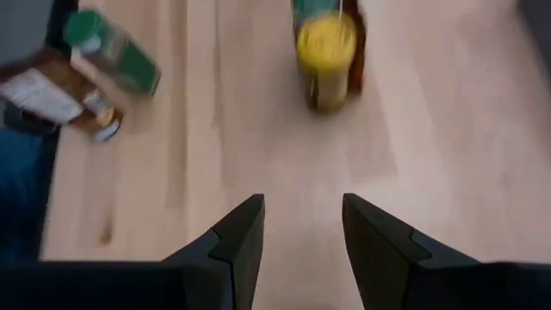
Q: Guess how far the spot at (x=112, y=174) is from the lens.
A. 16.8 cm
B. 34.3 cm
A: B. 34.3 cm
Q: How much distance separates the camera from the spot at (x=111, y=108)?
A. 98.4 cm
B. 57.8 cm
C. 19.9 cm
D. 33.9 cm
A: D. 33.9 cm
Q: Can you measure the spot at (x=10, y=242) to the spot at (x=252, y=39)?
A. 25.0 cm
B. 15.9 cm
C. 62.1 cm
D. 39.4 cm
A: D. 39.4 cm
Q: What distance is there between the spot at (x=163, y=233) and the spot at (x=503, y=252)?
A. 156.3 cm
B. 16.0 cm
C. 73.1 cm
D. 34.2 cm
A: D. 34.2 cm
